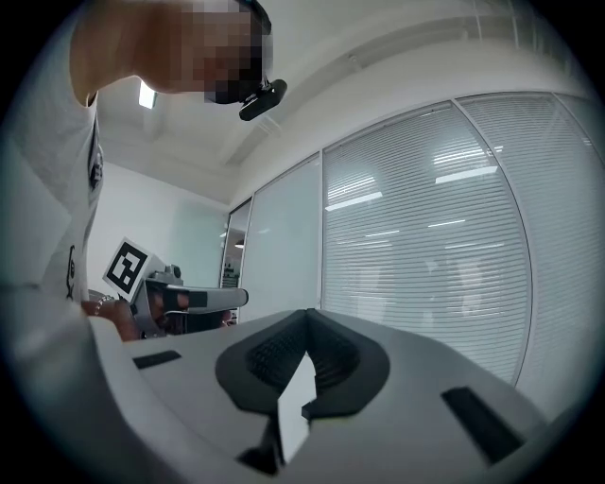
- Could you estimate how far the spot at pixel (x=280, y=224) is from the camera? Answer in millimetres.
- Looks like 1255 millimetres.
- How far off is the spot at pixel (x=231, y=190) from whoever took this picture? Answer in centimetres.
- The camera is 243.7 centimetres from the spot at pixel (x=231, y=190).
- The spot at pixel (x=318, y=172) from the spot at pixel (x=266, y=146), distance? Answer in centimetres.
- ~142.3 centimetres
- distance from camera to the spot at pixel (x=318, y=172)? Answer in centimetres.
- Around 108.0 centimetres.
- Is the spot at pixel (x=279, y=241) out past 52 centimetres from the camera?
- Yes.
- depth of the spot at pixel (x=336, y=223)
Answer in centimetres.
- 88.3 centimetres, roughly.
